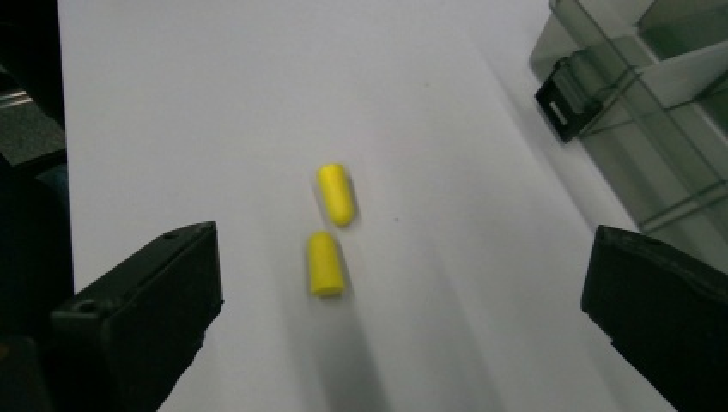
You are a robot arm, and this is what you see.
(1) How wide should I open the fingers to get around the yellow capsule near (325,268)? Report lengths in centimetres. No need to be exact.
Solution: Around 1 centimetre.
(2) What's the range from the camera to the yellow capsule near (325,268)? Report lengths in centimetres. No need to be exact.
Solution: Around 14 centimetres.
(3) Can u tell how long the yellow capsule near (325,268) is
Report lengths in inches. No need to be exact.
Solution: Around 1 inch.
